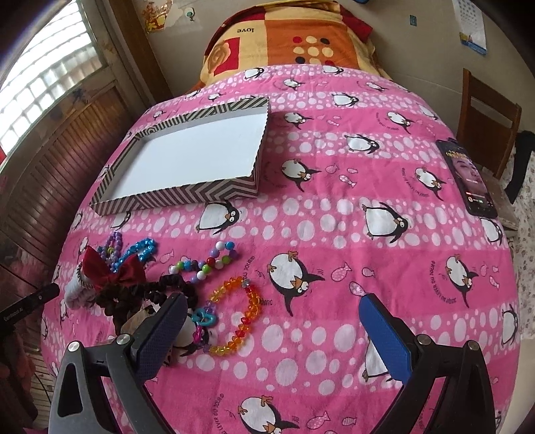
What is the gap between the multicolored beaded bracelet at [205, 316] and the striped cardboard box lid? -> Roughly 0.094 meters
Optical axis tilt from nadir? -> Roughly 36°
